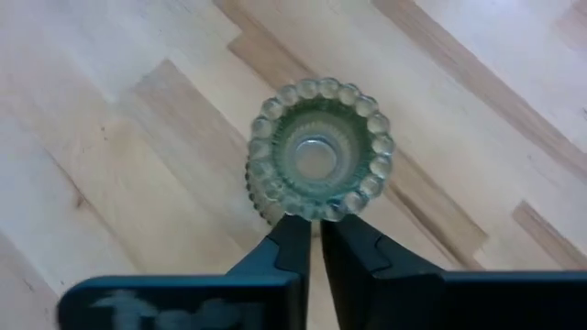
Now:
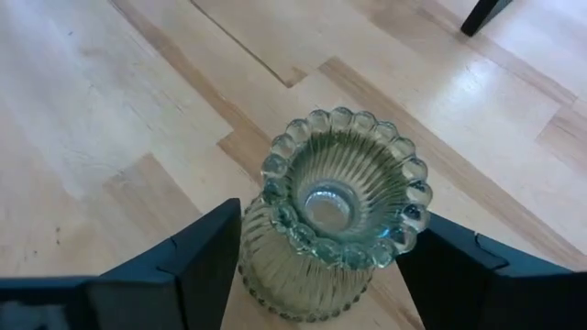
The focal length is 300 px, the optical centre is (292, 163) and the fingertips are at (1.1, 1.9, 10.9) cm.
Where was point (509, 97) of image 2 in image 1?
out of view
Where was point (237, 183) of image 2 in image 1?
[248, 84]
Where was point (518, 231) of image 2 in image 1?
[511, 121]
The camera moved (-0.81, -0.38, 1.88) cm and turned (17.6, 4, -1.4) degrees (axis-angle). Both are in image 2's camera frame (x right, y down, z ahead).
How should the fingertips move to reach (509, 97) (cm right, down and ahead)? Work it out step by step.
Match in image 1: out of view, so can't triangulate
Depth by eye ≈ 19.4 cm
Right of the camera ≈ 14.2 cm
Down from the camera ≈ -4.3 cm
From the fingertips = (right, down, depth) − fingertips = (14.2, -4.3, 19.4) − (1.1, 1.9, 10.9) = (13.1, -6.2, 8.5) cm
Would the fingertips close on that exact spot? no
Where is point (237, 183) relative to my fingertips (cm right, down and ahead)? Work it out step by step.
Match in image 1: (248, 84)
Lens distortion: small
Without the rotation = (248, 84) rotated by (-17.6, -4, 1.4) degrees = (229, 176)
Shift in x = 229 − 237 = -8 px, too small to triangulate
Depth by eye ≈ 16.3 cm
Right of the camera = (x − centre x) × depth / focal length = (237 − 292) × 16.3 / 300 = -3.0 cm
Down from the camera = (y − centre y) × depth / focal length = (183 − 163) × 16.3 / 300 = 1.1 cm
From the fingertips = (right, down, depth) − fingertips = (-3.0, 1.1, 16.3) − (1.1, 1.9, 10.9) = (-4.1, -0.8, 5.4) cm
Would the fingertips close on that exact spot? no
